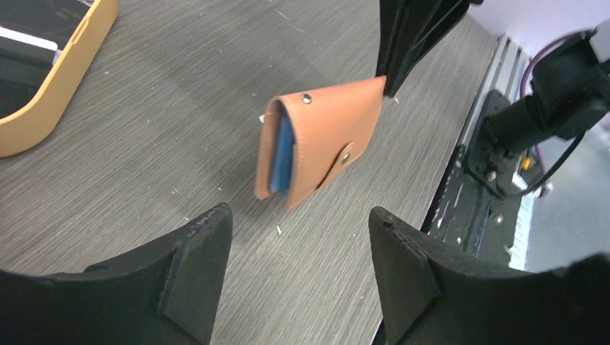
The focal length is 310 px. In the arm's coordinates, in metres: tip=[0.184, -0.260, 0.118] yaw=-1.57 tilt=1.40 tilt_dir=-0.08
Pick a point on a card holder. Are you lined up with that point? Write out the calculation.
Card holder: at (324, 140)
Spot straight below the gripper: (246, 260)
Offset right in the image ≈ 0.018 m
Offset up in the image ≈ 0.050 m
Image right, in the arm's axes = (cos(yaw), sin(yaw)) = (cos(-1.57), sin(-1.57)) = (0.001, -1.000)
Image up, in the arm's axes = (-sin(yaw), cos(yaw)) = (1.000, 0.001)
Move = offset right × image right + offset up × image up = 0.018 × (0.001, -1.000) + 0.050 × (1.000, 0.001) = (0.050, -0.018) m
New position = tip + move = (0.184, -0.260) + (0.050, -0.018) = (0.234, -0.278) m
Length of the move = √(0.050² + (-0.018)²) = 0.053 m
Lined up (within 0.02 m)? 0.053 ≥ 0.02, so no
